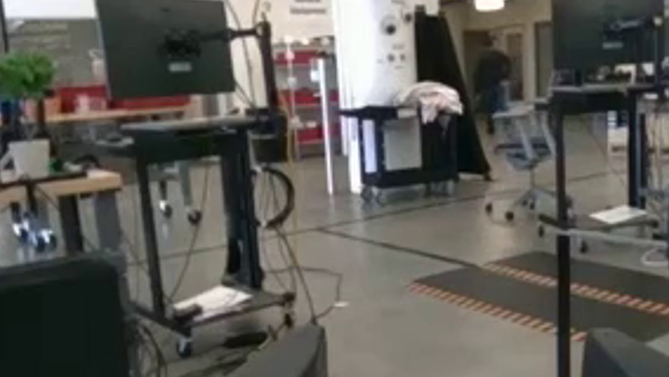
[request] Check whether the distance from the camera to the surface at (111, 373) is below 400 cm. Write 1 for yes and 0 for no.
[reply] 1
